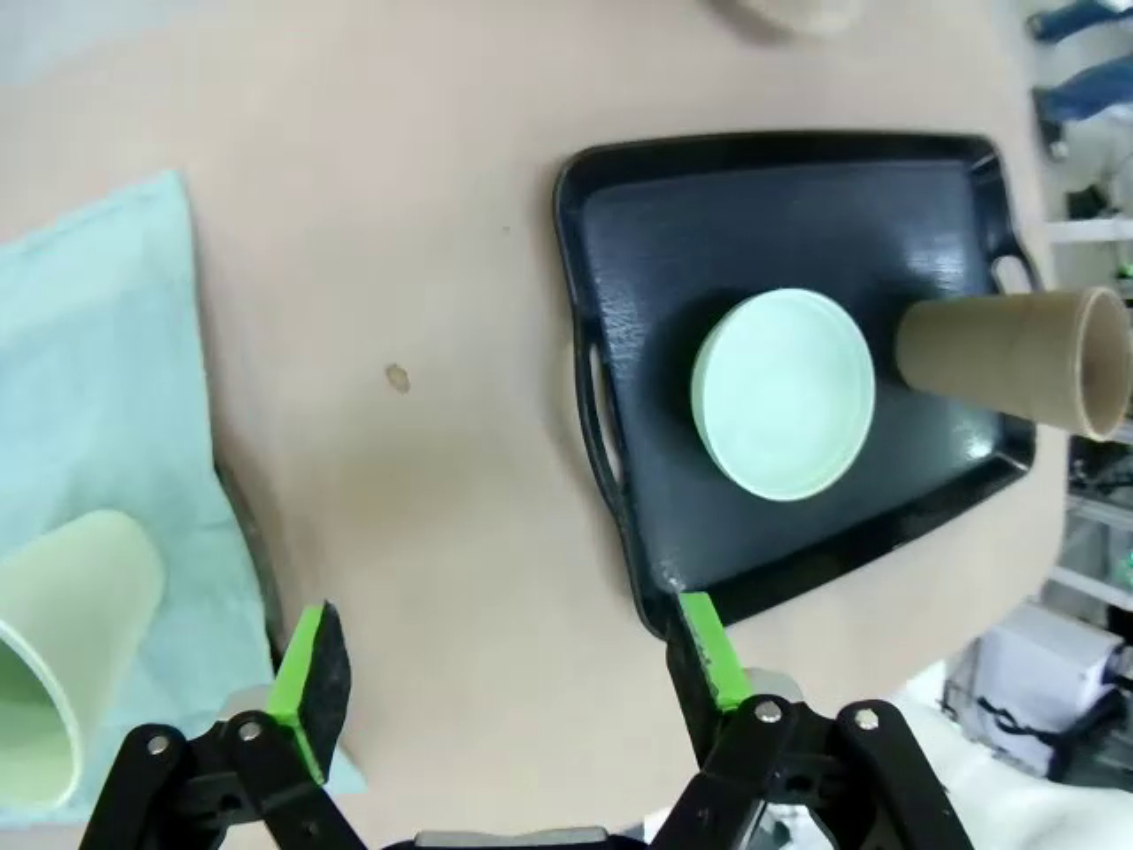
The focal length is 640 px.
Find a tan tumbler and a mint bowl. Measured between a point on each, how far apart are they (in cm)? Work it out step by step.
Tan tumbler: pixel (1009, 355), depth ≈ 30.3 cm
Mint bowl: pixel (783, 395), depth ≈ 33.7 cm
Difference in the image plane ≈ 13.9 cm
Depth difference = 33.7 − 30.3 = 3.4 cm
Straight-line distance = √(difference in the image plane² + depth difference²) = √(13.9² + 3.4²) = 14.3 cm
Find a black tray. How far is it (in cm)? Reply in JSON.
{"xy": [779, 213], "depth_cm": 37.7}
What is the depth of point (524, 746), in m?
0.384
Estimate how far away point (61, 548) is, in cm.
21.3
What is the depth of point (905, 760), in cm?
8.4
